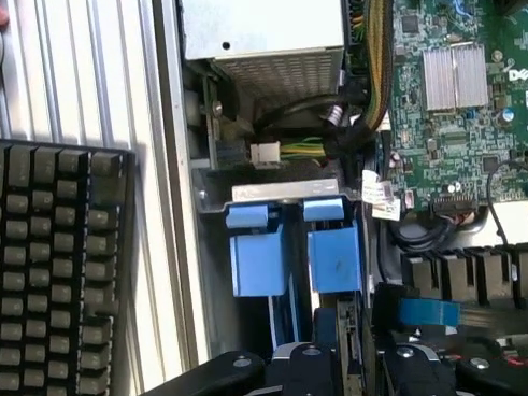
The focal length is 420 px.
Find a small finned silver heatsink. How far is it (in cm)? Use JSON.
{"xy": [453, 71], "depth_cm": 30.2}
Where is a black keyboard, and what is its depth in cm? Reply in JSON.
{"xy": [54, 209], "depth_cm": 30.6}
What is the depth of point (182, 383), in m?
0.091
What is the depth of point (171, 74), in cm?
16.2
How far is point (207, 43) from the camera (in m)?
0.165
